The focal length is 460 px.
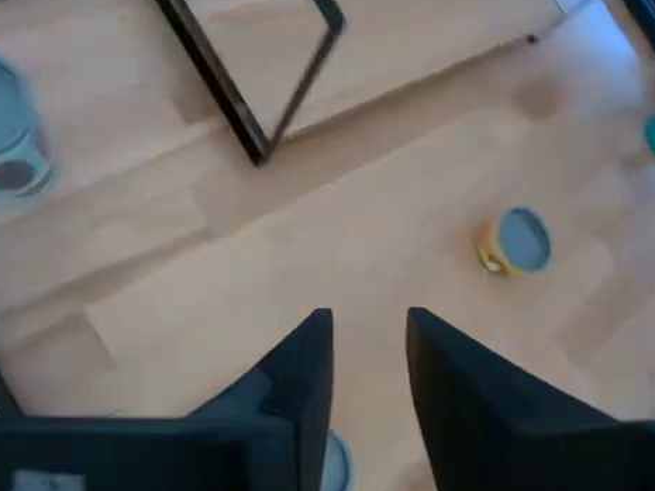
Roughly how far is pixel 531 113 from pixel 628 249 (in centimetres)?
19.8

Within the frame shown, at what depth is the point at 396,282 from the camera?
0.408 metres

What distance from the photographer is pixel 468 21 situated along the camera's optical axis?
453mm

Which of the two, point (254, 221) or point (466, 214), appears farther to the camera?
point (466, 214)

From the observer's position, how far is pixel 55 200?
319 mm

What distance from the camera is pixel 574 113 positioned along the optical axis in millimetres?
552

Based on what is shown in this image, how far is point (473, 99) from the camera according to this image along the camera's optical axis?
0.494 m

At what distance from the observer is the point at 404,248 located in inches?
16.49

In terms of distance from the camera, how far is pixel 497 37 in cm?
46.5

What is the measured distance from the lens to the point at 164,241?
0.341 m

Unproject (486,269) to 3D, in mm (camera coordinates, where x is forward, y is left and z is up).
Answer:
(447, -156, -23)

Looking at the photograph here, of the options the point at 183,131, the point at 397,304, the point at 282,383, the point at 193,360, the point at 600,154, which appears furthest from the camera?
the point at 600,154

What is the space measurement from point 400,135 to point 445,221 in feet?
0.310

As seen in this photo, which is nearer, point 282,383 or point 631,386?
point 282,383

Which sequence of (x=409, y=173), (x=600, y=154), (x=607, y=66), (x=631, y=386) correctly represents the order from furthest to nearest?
1. (x=607, y=66)
2. (x=600, y=154)
3. (x=631, y=386)
4. (x=409, y=173)

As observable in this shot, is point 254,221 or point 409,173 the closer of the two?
point 254,221

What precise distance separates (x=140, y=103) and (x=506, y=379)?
1.185 ft

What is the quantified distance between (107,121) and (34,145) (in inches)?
3.31

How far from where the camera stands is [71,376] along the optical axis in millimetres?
299

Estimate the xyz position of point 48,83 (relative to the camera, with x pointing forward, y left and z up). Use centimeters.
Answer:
(33.4, 20.7, 12.0)

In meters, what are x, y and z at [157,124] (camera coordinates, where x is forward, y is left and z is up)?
(0.358, 0.135, 0.096)

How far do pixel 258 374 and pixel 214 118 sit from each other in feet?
1.121

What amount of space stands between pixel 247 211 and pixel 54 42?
0.632 feet
